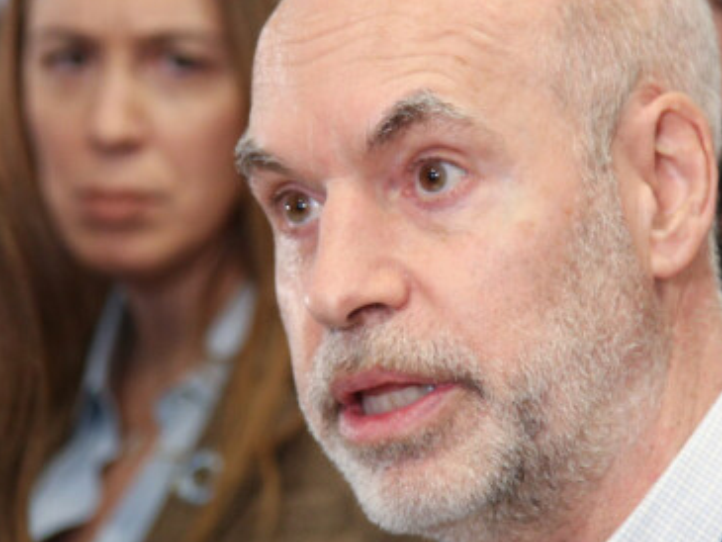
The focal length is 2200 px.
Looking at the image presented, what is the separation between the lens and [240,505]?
10.3 ft

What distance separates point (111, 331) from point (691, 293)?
1.72 metres

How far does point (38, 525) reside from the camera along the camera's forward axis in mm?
3427

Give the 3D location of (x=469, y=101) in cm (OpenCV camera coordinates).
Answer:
(10, -15, 199)

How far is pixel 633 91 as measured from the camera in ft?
6.80

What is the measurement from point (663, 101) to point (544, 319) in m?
0.25

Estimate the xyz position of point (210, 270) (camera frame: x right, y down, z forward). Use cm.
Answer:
(-24, 0, 352)

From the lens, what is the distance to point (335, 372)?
1.99 meters

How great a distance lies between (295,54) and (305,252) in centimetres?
19

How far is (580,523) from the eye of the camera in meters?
2.04

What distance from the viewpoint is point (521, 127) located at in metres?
2.01

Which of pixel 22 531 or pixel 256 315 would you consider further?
pixel 256 315

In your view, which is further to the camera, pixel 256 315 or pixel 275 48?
pixel 256 315

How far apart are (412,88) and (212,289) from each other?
1.55m

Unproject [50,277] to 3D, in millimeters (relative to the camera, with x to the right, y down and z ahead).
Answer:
(-525, 12, 3723)

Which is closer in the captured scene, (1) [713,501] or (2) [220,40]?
(1) [713,501]

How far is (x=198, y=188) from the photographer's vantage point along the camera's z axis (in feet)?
11.5

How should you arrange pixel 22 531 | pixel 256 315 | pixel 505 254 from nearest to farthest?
pixel 505 254 → pixel 22 531 → pixel 256 315

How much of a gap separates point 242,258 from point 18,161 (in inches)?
19.5

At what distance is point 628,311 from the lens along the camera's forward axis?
203cm

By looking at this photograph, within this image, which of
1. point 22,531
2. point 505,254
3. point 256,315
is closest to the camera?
point 505,254

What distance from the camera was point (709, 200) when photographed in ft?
6.91

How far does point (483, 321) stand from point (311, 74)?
0.29m
